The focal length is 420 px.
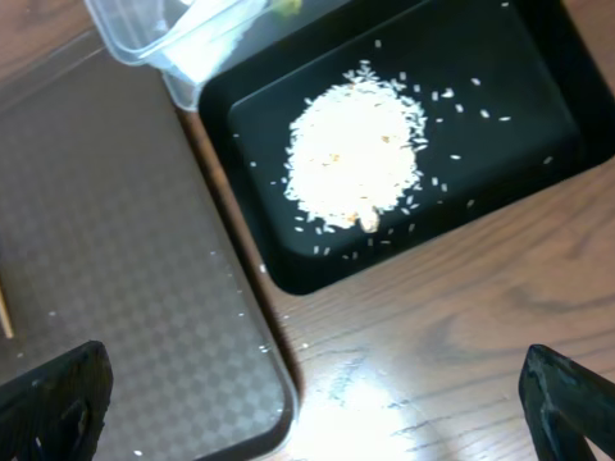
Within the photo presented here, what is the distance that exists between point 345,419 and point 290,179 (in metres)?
0.206

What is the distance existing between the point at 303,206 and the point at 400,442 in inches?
8.26

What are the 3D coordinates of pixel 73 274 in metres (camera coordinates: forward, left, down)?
(0.394, 0.222, 0.042)

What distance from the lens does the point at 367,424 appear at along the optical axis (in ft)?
1.127

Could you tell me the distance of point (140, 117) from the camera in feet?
1.250

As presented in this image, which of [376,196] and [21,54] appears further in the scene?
[21,54]

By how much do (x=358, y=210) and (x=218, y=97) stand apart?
15.1 cm

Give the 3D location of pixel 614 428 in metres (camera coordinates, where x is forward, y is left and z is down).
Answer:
(0.066, -0.049, 0.032)

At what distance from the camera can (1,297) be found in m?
0.407

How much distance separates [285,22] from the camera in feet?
1.088

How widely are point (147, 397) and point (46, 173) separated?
234 millimetres

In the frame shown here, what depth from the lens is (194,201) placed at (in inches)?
14.62

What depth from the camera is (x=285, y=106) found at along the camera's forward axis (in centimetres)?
35.4

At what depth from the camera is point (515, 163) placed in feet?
1.049

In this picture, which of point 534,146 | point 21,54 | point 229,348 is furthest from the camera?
point 21,54

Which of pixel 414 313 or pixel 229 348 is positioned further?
pixel 229 348

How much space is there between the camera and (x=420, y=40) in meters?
0.334

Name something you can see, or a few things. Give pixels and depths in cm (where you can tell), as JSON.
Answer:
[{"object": "clear tub", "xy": [146, 31]}, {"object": "brown tray", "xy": [109, 256], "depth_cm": 38.7}, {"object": "black tray", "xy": [543, 104], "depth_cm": 31.6}]
